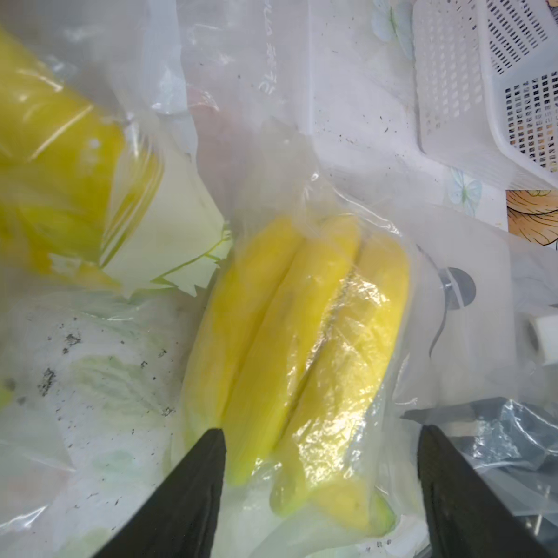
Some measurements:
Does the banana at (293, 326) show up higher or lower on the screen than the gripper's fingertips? higher
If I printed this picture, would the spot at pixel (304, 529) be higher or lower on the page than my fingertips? lower
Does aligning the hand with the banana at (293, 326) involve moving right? no
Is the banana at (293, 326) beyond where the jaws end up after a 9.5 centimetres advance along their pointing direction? no
